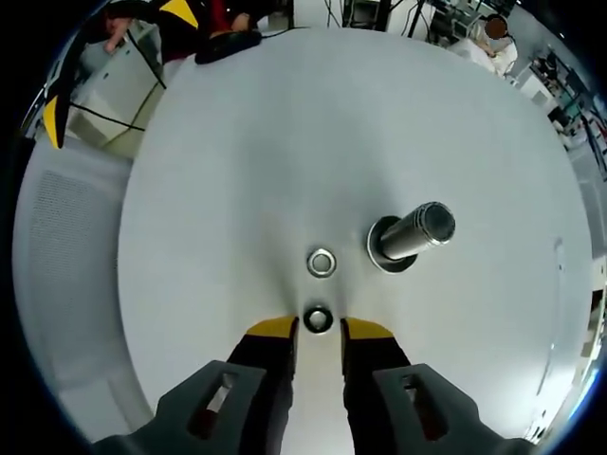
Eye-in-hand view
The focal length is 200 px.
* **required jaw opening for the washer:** 0.02 metres
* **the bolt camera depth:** 0.08 metres
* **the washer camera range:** 0.12 metres
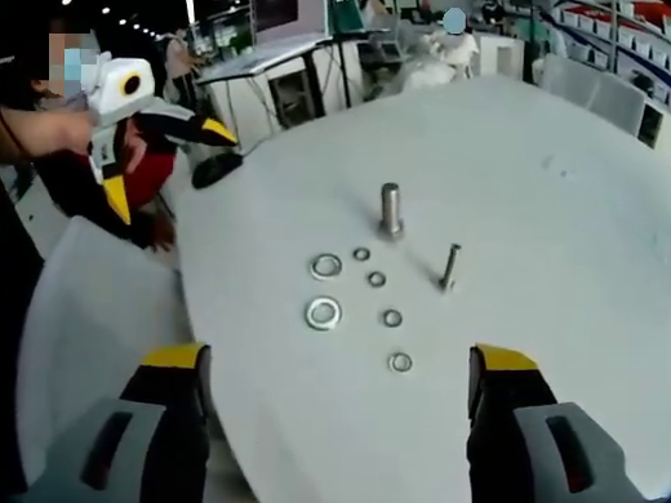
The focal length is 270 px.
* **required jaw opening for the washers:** 0.03 metres
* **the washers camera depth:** 0.25 metres
